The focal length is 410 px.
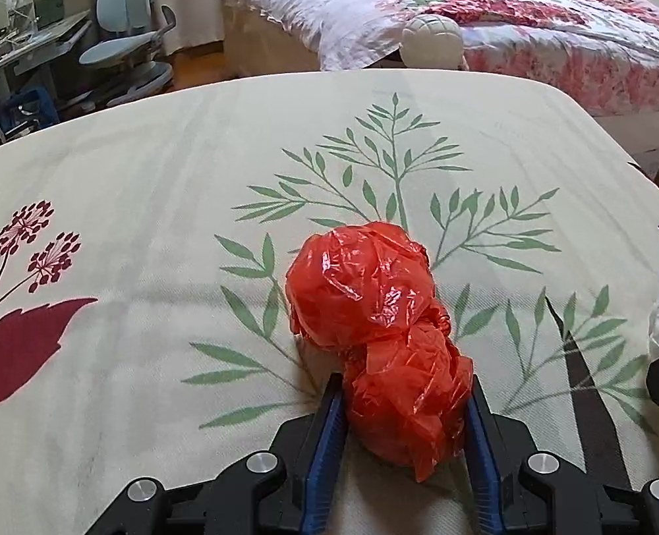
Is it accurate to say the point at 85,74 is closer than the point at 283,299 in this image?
No

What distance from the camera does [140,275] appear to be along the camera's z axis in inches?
7.03

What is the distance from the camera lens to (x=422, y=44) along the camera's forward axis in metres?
0.499

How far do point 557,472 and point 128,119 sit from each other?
1.227ft

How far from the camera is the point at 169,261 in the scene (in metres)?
0.183

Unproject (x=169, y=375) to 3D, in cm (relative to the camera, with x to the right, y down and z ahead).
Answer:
(-6.2, 3.9, 14.2)

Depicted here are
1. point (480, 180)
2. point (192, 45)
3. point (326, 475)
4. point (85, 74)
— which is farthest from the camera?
point (192, 45)

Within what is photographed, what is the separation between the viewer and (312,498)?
0.071 meters

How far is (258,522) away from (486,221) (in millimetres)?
171

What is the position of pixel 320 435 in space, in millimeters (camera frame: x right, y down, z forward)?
(-3, 39, 89)

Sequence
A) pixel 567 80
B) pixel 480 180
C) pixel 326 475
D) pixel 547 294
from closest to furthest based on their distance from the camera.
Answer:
1. pixel 326 475
2. pixel 547 294
3. pixel 480 180
4. pixel 567 80

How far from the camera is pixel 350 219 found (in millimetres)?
194

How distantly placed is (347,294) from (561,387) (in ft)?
0.303

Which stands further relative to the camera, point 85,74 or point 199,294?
point 85,74

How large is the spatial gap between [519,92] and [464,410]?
0.324 metres

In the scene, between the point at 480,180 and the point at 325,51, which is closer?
the point at 480,180

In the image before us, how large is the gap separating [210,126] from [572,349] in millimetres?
267

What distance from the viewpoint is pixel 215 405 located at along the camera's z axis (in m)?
0.133

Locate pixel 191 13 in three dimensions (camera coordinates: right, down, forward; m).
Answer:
(-1.013, -1.696, 2.259)

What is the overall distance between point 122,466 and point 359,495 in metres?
0.083

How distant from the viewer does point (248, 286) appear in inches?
6.64

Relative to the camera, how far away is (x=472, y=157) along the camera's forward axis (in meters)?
0.232

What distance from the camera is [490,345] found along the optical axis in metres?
0.142
